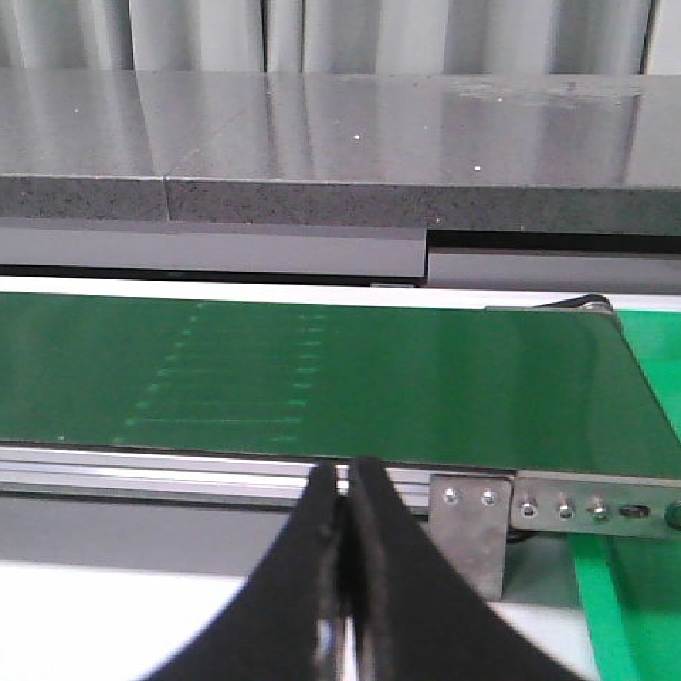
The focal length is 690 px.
Operator: If you cut out the belt at (x=318, y=375) and the metal end bracket at (x=572, y=505) and pasted them in a row keeping their left-to-right order, which would be leftmost, the belt at (x=318, y=375) or the metal end bracket at (x=572, y=505)?
Robot: the belt
Operator: Is the belt at (x=318, y=375) the wrong answer to 'which is more to the left in this image, the belt at (x=318, y=375) or the metal end bracket at (x=572, y=505)?'
Robot: no
Operator: If you slide a sheet of paper up over the printed photo from its bottom edge, which of the belt at (x=318, y=375) or the metal end bracket at (x=572, y=505) gets hidden first?
Robot: the metal end bracket
